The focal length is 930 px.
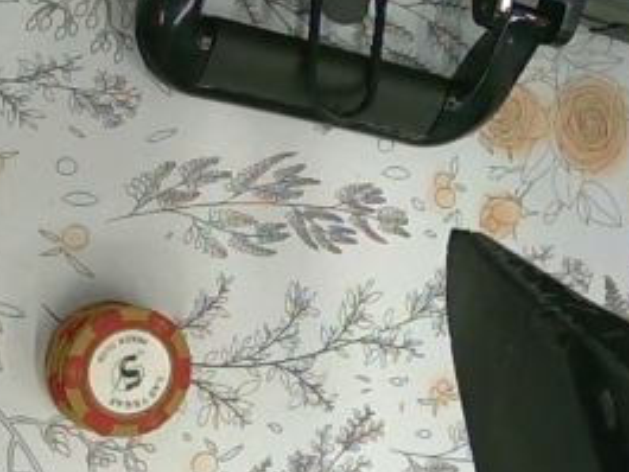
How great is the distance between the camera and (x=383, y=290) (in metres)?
0.347

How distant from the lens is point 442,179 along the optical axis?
1.162 ft

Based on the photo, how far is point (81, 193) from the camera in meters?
0.293

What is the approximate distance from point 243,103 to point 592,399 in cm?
22.0

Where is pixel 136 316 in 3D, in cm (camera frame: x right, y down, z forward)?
(-5.5, 2.5, 28.5)

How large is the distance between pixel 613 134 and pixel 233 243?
17.1cm

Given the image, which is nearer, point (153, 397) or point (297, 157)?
point (153, 397)

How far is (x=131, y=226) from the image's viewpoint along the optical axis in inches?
11.88

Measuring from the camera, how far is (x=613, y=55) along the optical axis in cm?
38.7

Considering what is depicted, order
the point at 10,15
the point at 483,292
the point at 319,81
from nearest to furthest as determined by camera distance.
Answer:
the point at 483,292 → the point at 10,15 → the point at 319,81

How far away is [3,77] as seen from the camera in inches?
10.97

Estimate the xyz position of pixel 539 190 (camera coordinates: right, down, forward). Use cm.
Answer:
(8.8, -1.8, 37.5)

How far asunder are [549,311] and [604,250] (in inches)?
11.50

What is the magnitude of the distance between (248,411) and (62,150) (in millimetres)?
110

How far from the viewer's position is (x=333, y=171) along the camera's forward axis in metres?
0.333

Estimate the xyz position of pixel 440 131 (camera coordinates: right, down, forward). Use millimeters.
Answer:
(44, -37, 332)

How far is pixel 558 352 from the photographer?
0.105 meters

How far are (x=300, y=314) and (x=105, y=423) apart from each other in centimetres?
8.1

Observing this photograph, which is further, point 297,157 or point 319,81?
point 297,157

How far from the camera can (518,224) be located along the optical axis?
1.219 feet

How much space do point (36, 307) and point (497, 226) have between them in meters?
0.177

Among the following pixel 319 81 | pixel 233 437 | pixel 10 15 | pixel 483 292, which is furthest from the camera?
pixel 233 437

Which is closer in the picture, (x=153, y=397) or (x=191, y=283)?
(x=153, y=397)
